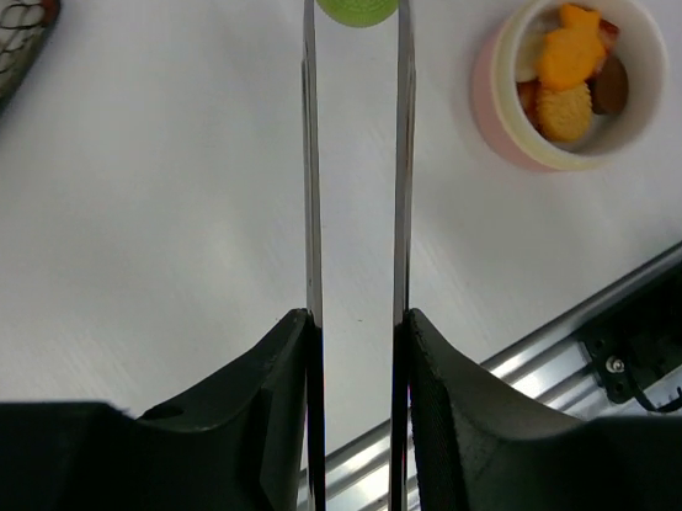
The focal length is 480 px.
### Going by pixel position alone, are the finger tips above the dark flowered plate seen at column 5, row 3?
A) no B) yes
A

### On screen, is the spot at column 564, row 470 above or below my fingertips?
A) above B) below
B

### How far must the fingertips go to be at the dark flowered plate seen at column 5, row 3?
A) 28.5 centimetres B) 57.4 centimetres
A

